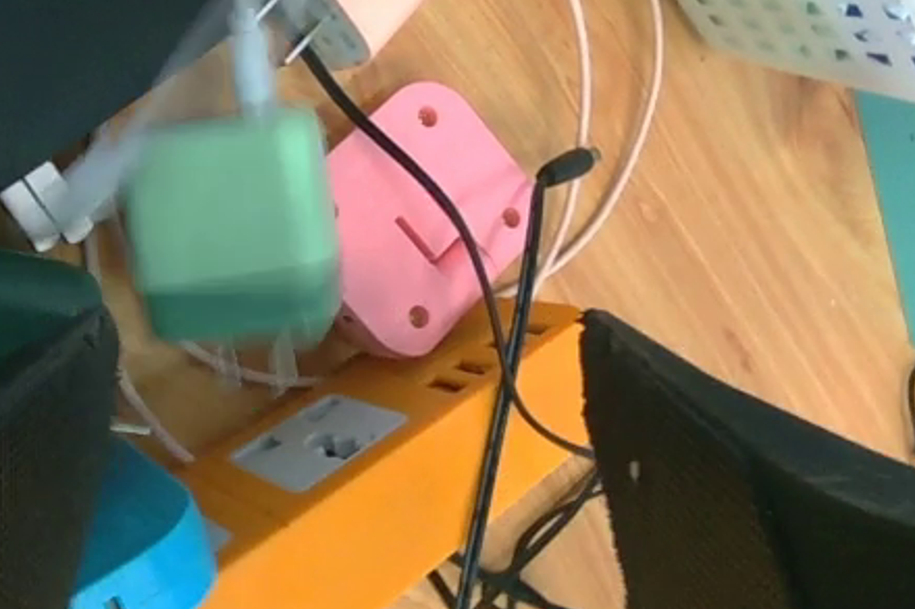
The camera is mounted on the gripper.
Looking from the camera, on which side of the black adapter at (7, 21) would you fail to find the green adapter at (227, 188), right or left?
left
Want the black adapter at (7, 21) closer to the image centre? Push it from which side, left or right?
left
Which way would a fan aimed from the green adapter at (227, 188) at the pink charger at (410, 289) push the air, right or left as seen by the camera?
right
If the pink charger were moved to exactly where the black adapter at (7, 21) is, would it look bigger in the photo?
yes
If you crop this photo from the bottom edge upward, is the black adapter at (7, 21) the last of the two to be cut away, compared with the pink charger?
yes
